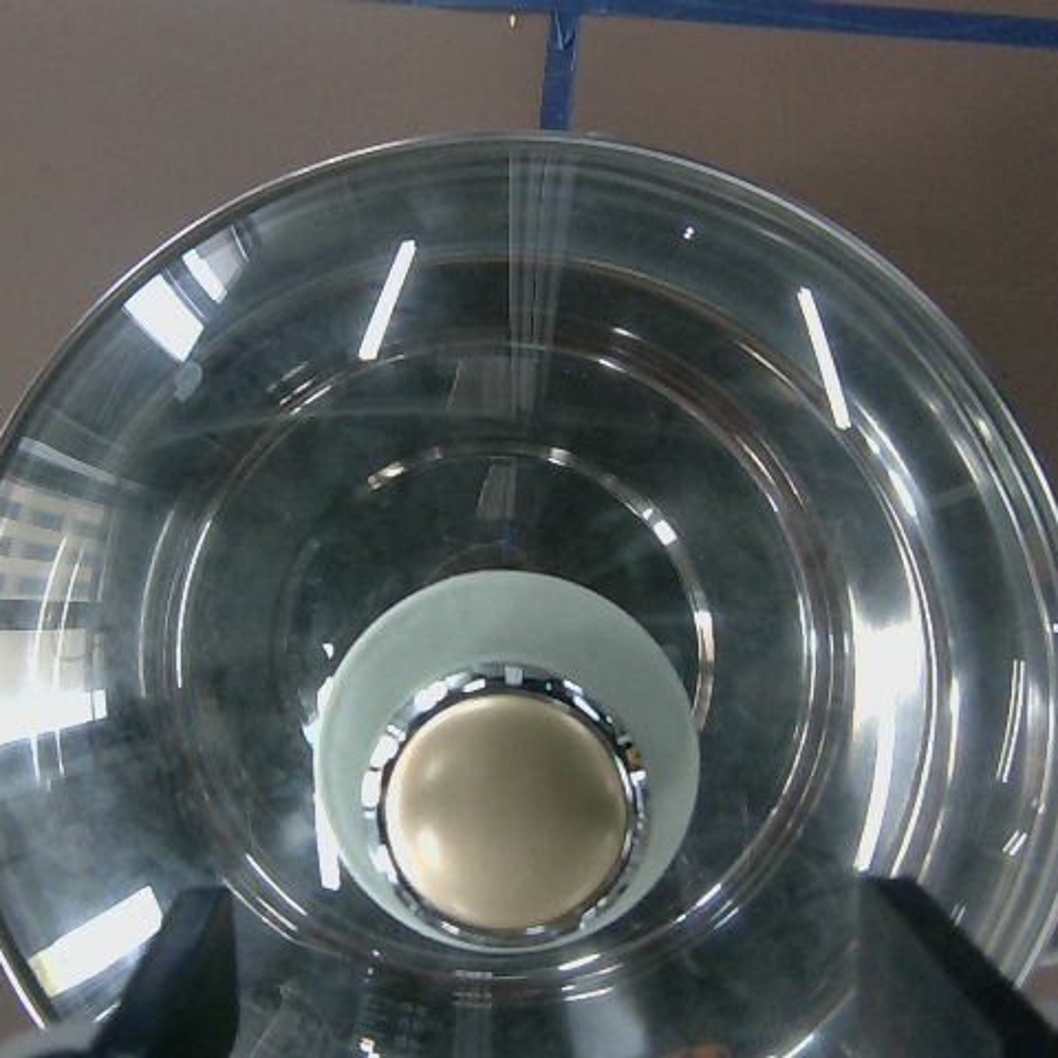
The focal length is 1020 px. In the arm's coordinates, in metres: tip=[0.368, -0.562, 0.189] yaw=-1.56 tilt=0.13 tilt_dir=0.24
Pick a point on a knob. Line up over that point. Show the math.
Knob: at (512, 818)
Spot straight below the gripper: (538, 905)
Offset right in the picture ≈ -0.005 m
Offset up in the picture ≈ 0.016 m
Picture right, in the arm's axes = (cos(yaw), sin(yaw)) = (cos(-1.56), sin(-1.56)) = (0.011, -1.000)
Picture up, in the arm's axes = (-sin(yaw), cos(yaw)) = (1.000, 0.011)
Move = offset right × picture right + offset up × picture up = -0.005 × (0.011, -1.000) + 0.016 × (1.000, 0.011) = (0.016, 0.005) m
Goal = tip + move = (0.368, -0.562) + (0.016, 0.005) = (0.384, -0.557) m
Length of the move = √(0.016² + 0.005²) = 0.017 m
Already lined up (within 0.02 m)? 0.017 < 0.02, so yes
